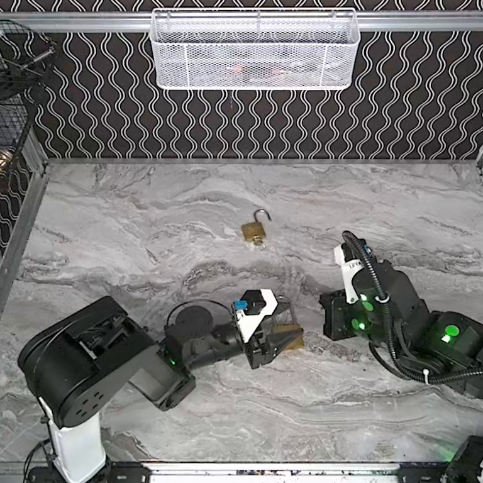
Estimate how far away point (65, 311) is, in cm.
96.0
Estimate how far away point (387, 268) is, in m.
0.604
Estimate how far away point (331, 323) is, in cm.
69.1
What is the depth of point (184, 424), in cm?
83.0
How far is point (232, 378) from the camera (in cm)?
88.1
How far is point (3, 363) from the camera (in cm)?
89.8
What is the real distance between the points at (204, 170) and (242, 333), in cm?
54.9
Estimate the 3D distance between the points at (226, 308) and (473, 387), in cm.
31.8
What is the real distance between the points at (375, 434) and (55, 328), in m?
0.596
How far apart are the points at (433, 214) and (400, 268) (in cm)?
18.2
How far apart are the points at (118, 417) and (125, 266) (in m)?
0.319
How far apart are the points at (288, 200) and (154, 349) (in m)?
0.685
